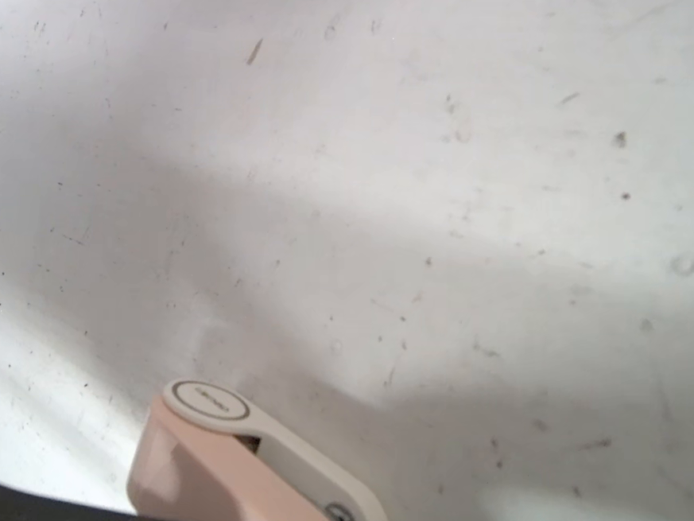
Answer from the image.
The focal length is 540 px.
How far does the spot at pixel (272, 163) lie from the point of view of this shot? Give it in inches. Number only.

6.0

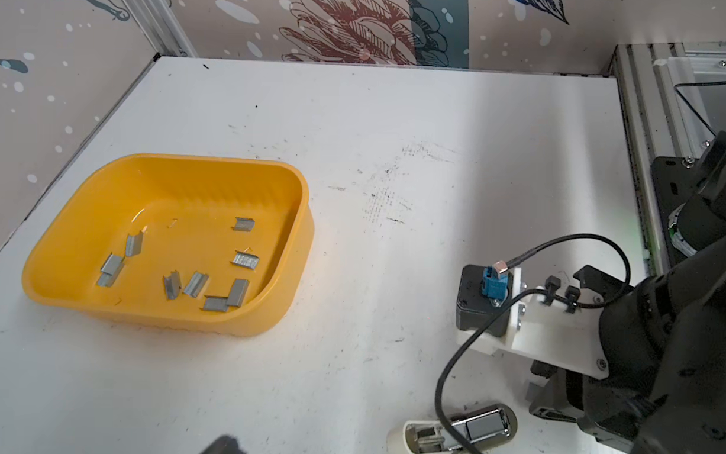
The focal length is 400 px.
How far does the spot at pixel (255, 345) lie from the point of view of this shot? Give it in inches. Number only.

15.7

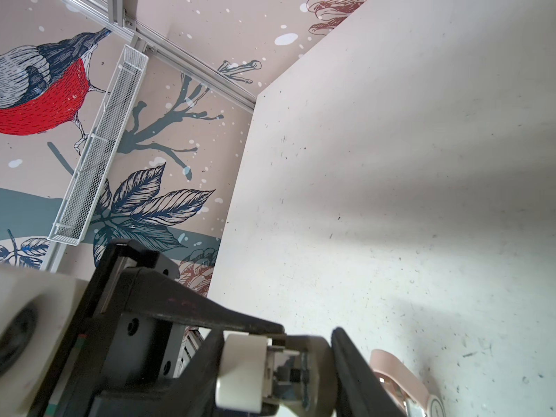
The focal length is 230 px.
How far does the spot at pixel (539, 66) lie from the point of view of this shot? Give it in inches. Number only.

8.0

